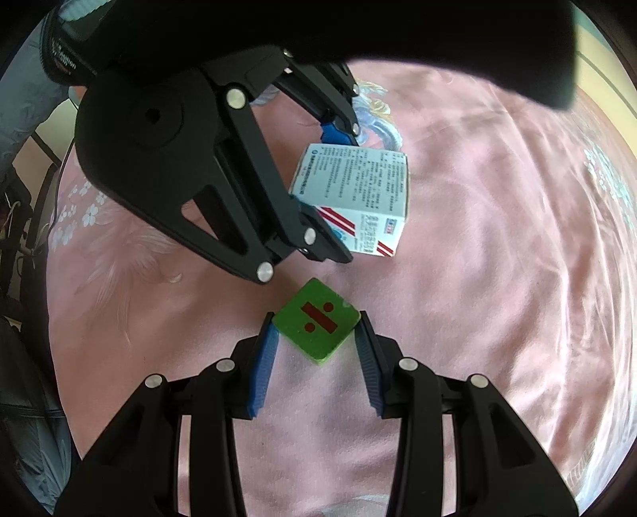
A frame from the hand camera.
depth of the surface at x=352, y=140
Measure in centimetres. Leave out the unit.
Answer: 12.4
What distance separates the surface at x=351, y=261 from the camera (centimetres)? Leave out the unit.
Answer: 13.6
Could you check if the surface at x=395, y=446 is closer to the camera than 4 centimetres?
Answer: no
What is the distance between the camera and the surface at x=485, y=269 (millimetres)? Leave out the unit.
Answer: 125
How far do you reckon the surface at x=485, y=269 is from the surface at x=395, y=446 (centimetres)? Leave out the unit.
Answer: 11.5
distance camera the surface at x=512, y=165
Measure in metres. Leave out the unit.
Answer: 0.156
